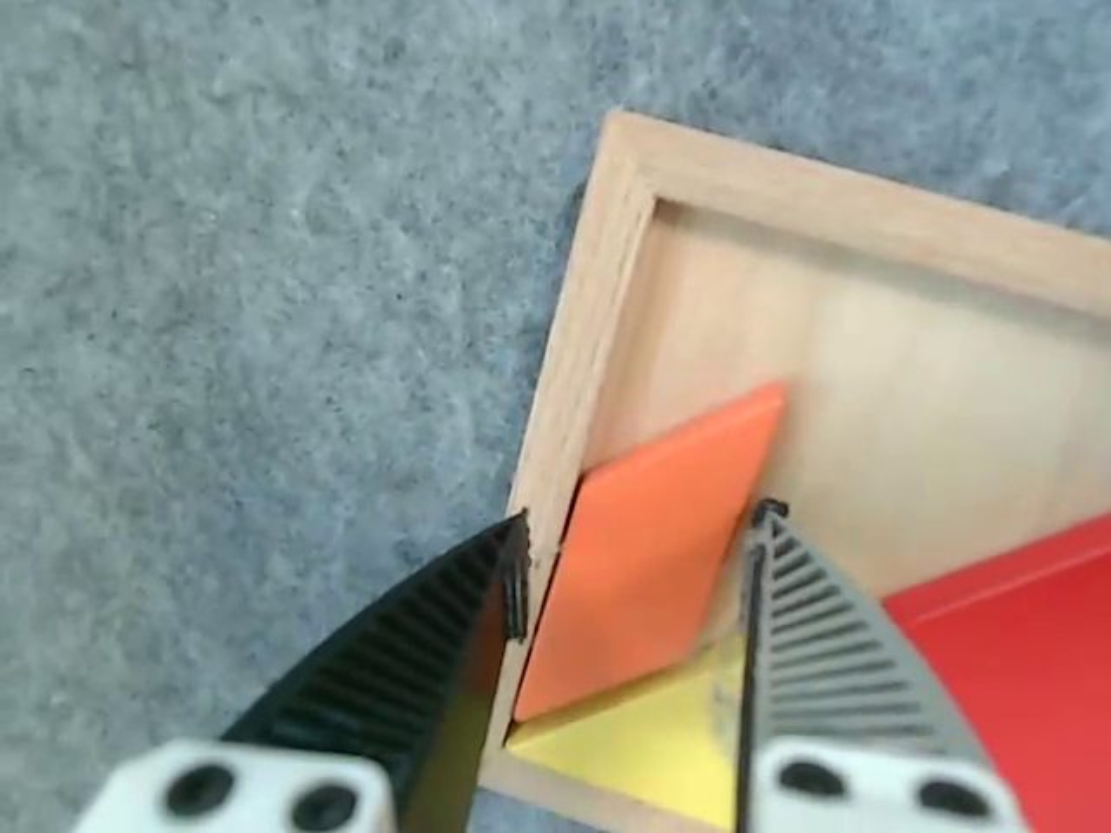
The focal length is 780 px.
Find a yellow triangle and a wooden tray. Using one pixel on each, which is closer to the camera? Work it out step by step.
Yellow triangle: at (646, 741), depth ≈ 13.5 cm
Wooden tray: at (934, 328), depth ≈ 11.4 cm
Compare the depths: 11.4 < 13.5
Closer: wooden tray
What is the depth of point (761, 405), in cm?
11.9
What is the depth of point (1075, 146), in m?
0.11
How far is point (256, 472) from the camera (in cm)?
14.8
